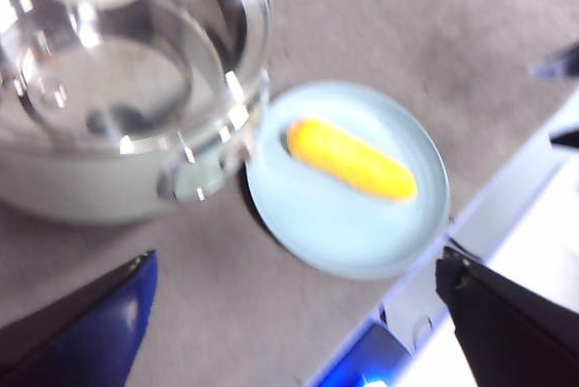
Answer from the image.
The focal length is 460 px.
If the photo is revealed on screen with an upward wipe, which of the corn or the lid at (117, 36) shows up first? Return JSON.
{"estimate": "the corn"}
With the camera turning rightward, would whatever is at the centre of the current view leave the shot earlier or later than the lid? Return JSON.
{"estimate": "later"}
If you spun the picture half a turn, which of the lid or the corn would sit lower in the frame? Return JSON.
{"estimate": "the lid"}
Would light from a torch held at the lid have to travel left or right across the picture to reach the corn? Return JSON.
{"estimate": "right"}
